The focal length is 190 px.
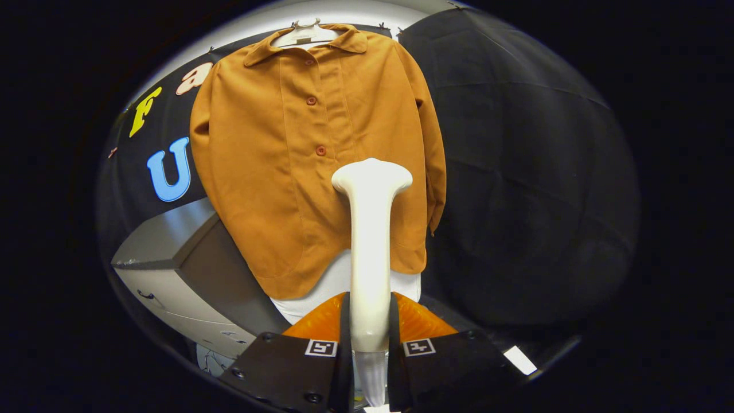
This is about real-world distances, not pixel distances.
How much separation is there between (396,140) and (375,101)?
0.09 meters

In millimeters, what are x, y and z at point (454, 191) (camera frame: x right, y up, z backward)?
(345, 106, -711)

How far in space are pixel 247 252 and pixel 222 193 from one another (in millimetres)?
122

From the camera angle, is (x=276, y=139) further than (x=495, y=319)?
No

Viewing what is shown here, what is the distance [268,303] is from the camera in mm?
337

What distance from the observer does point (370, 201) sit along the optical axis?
0.512 ft

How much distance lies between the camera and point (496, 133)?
1.501ft

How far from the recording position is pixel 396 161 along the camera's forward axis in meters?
0.30

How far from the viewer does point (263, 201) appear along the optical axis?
251 mm

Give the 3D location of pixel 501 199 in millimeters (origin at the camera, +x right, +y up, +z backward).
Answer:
(437, 55, -514)

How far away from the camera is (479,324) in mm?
618

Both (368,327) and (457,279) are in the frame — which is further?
(457,279)

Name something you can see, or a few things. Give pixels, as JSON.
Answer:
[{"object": "hanger", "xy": [303, 34]}]

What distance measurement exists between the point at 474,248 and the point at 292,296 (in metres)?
0.67

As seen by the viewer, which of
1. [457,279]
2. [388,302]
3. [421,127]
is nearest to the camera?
[388,302]

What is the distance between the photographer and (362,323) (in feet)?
0.35

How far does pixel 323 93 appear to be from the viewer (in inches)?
8.96

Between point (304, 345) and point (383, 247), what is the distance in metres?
0.10
